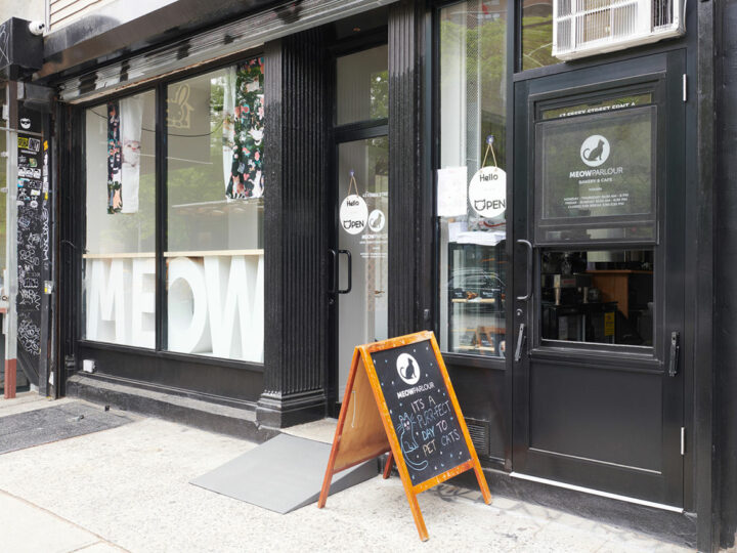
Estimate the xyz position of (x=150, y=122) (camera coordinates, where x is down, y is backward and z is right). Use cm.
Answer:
(-170, -698, -240)

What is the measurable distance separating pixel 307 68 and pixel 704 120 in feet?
11.2

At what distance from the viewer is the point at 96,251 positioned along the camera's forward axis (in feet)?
25.0

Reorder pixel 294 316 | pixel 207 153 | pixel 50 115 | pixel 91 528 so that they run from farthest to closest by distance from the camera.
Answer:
pixel 50 115 → pixel 207 153 → pixel 294 316 → pixel 91 528

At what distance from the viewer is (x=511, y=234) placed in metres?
4.03

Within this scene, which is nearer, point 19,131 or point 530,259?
point 530,259

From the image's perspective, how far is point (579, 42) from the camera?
12.0 feet

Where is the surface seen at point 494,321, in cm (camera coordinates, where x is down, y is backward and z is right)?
(31, -430, 87)

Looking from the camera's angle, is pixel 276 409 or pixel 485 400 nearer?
pixel 485 400

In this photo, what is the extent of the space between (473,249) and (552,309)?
2.44ft

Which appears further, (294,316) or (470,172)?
(294,316)

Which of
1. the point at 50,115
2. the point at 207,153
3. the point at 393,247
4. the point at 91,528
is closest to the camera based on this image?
the point at 91,528

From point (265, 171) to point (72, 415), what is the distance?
11.2 feet

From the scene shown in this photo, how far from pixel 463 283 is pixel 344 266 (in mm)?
1668

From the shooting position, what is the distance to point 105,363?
24.3 feet

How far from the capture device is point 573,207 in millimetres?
3736

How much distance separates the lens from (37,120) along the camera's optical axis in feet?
24.9

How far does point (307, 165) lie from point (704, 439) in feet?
12.3

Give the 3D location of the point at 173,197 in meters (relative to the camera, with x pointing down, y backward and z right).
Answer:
(-0.84, -6.71, -2.07)

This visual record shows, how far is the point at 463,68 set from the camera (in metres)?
4.46

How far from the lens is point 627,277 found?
3621 mm

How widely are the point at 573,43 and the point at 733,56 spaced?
2.80 feet

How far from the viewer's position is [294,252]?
548 cm
